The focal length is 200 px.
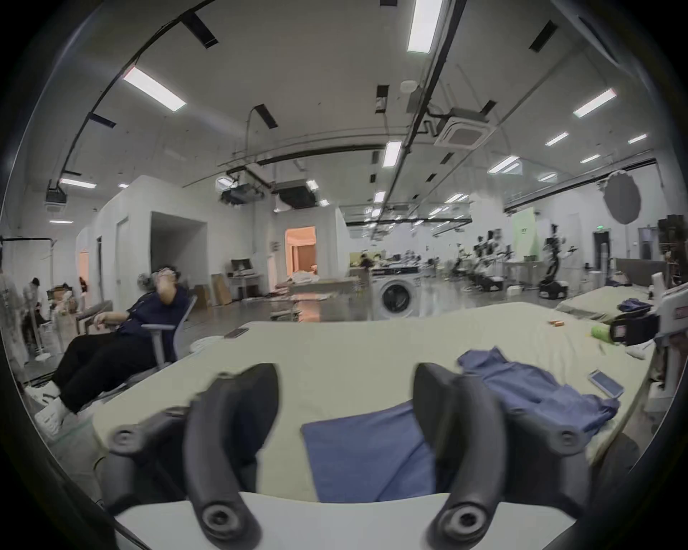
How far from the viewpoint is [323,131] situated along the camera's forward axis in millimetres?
5527

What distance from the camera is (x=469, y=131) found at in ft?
8.90

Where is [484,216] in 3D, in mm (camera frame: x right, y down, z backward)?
(5093, -2162, -6049)

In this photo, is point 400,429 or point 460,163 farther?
point 460,163

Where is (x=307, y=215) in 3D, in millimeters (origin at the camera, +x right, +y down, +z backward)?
(-1392, -2234, -7293)

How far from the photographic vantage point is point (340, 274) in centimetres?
736.2

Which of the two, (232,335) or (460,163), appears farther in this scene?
(460,163)

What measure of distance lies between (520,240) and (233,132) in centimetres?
916.9

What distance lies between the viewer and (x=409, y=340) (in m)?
0.85

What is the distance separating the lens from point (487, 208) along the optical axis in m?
6.00

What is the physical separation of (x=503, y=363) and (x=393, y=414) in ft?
1.36

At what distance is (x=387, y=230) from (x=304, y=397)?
28.533ft

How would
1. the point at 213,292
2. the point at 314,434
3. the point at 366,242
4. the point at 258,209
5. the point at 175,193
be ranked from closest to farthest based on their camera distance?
the point at 314,434
the point at 175,193
the point at 213,292
the point at 258,209
the point at 366,242

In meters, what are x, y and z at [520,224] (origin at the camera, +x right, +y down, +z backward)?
(4.943, -1.426, -4.162)

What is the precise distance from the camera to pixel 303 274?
2533mm

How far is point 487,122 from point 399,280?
3.54 metres

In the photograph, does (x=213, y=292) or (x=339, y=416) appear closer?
(x=339, y=416)

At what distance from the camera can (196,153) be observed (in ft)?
16.79

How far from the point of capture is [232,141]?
5182 mm

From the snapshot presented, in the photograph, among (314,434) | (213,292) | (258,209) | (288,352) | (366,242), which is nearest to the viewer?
(314,434)

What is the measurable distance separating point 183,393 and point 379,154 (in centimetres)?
879.0

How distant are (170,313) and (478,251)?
6.99 m

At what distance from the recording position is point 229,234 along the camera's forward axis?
5751mm
